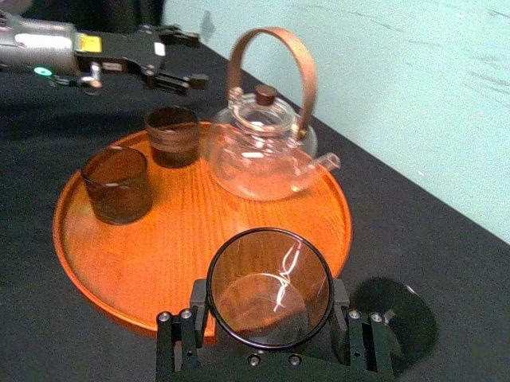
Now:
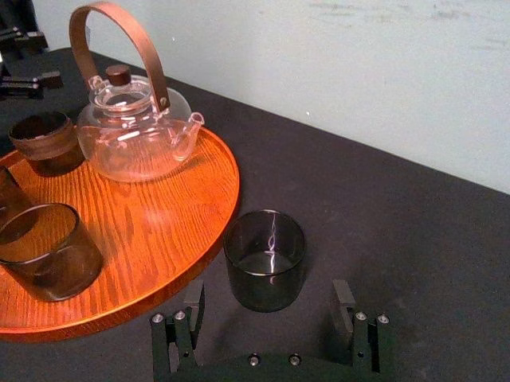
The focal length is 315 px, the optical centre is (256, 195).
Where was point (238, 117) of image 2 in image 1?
[346, 155]
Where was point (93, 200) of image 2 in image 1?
[203, 203]
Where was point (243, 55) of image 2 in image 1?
[371, 97]
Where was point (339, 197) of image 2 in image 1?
[446, 276]
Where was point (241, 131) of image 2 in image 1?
[349, 172]
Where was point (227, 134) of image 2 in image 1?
[334, 171]
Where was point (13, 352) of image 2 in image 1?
[121, 337]
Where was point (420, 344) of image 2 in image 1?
out of view
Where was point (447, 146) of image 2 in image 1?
out of view
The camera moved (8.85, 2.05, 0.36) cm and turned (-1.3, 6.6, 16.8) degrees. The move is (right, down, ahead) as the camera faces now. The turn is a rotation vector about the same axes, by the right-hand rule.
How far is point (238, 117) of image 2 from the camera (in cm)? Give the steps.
In image 1: (346, 155)
Lens distortion: small
Corrected for the turn = (346, 155) rotated by (1.3, -6.6, -16.8) degrees = (293, 130)
Parallax in x = 293 - 238 = 55 px
Pixels from centre = 293 - 256 = 37 px
Depth = (focal length * move right - pixels from centre * move ahead) / parallax = (315 * 8.85 - 37 * 0.36) / 55 = (2787.75 - 13.32) / 55 = 2774.43 / 55 = 50.4 cm
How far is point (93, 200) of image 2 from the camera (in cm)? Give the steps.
In image 1: (203, 203)
Lens distortion: small
Corrected for the turn = (203, 203) rotated by (1.3, -6.6, -16.8) degrees = (169, 217)
Parallax in x = 169 - 93 = 76 px
Pixels from centre = 169 - 256 = -87 px
Depth = (focal length * move right - pixels from centre * move ahead) / parallax = (315 * 8.85 - (-87) * 0.36) / 76 = (2787.75 - (-31.32)) / 76 = 2819.07 / 76 = 37.1 cm
